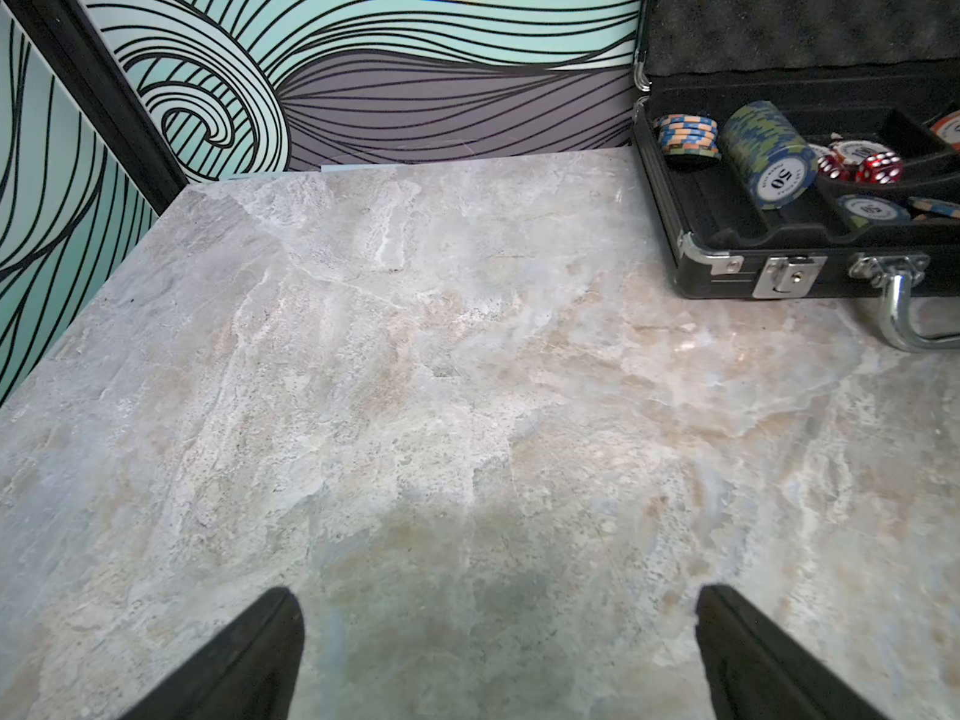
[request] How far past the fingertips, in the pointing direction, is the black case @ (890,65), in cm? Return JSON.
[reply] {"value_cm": 30.9}
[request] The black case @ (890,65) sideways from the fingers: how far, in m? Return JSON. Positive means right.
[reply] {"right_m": 0.294}
